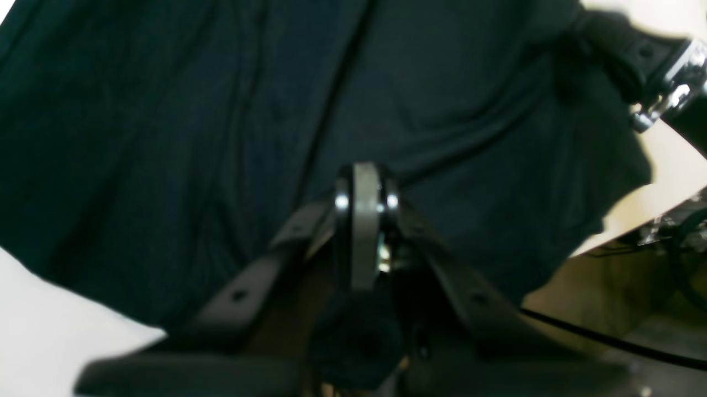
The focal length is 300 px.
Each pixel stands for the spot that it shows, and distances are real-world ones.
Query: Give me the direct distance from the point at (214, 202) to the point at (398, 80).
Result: Around 16.1 centimetres.
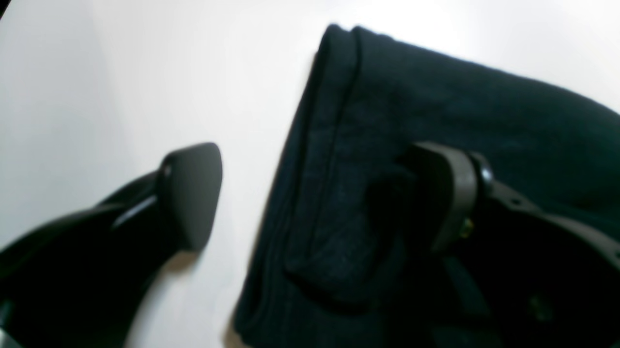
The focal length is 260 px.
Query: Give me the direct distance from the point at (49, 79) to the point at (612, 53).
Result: Around 28.6 centimetres.
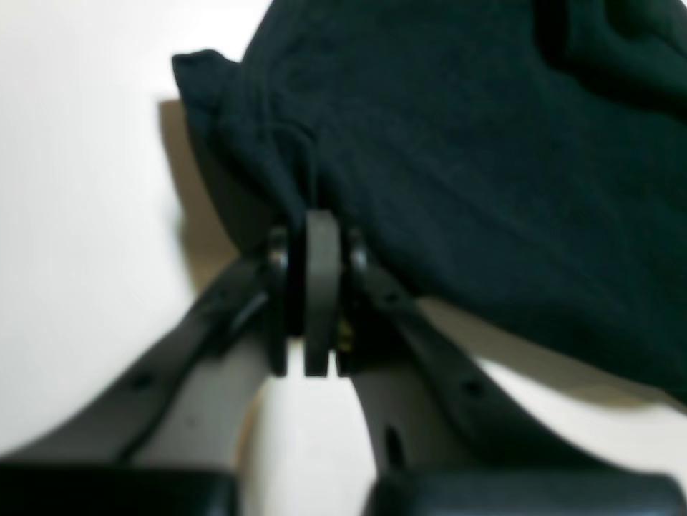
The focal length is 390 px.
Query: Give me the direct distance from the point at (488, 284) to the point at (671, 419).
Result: Around 15.4 centimetres.
